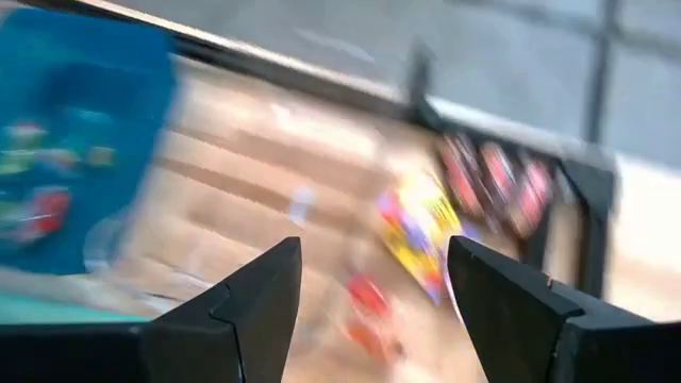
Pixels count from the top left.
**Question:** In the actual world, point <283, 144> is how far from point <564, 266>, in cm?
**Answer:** 31.6 centimetres

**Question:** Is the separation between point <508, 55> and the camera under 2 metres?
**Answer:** yes

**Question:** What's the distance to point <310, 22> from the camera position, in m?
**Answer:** 1.581 metres

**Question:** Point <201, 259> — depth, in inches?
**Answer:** 13.4 inches

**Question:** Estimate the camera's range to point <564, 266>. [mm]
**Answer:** 338 millimetres

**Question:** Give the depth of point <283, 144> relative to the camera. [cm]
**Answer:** 38.6 centimetres

